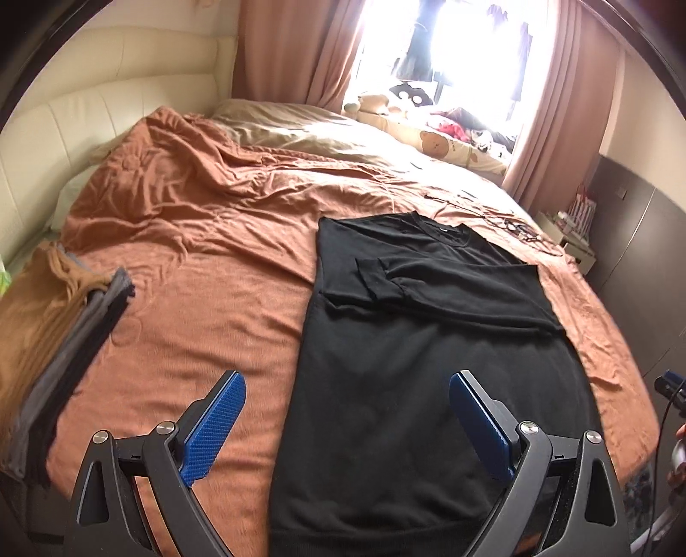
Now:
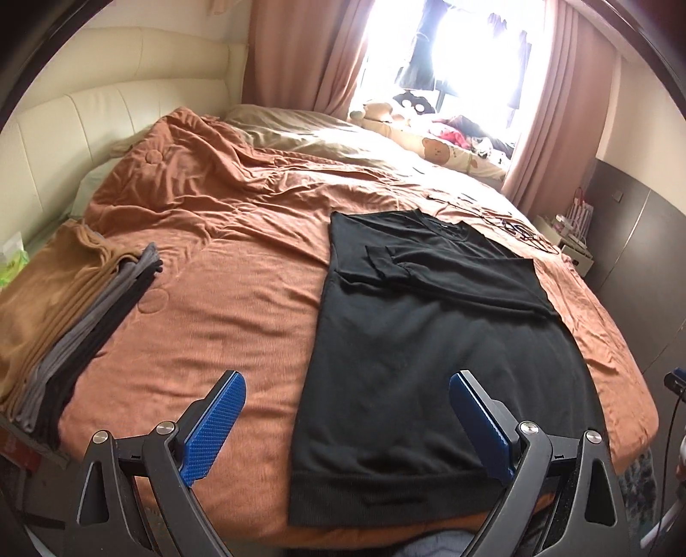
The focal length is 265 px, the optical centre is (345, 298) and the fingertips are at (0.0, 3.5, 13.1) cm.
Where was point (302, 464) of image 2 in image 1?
[279, 523]
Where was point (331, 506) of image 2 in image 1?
out of view
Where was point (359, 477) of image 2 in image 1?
[339, 535]
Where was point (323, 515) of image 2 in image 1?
out of view
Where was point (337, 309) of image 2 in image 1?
[321, 340]
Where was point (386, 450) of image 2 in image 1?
[369, 507]
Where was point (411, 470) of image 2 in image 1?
[396, 525]
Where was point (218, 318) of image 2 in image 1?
[192, 353]
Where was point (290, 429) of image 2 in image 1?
[268, 482]
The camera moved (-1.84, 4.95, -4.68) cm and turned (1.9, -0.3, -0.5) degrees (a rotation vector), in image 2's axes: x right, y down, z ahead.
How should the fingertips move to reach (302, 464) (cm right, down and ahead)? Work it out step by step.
In image 1: (279, 523)
Lens distortion: too large to triangulate
Depth ~ 20.3 cm
Right of the camera ~ -3.9 cm
Down from the camera ~ 15.1 cm
From the fingertips = (right, down, depth) - fingertips = (-3.9, 15.1, 20.3) - (0.0, 3.5, 13.1) = (-3.9, 11.6, 7.2) cm
Is that point where the fingertips would close? no
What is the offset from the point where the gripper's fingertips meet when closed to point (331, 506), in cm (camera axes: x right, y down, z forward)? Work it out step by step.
In image 1: out of view, so can't triangulate
Depth ~ 17.9 cm
Right of the camera ~ -1.2 cm
Down from the camera ~ 18.3 cm
From the fingertips = (right, down, depth) - fingertips = (-1.2, 18.3, 17.9) - (0.0, 3.5, 13.1) = (-1.2, 14.8, 4.8) cm
Is that point where the fingertips would close? no
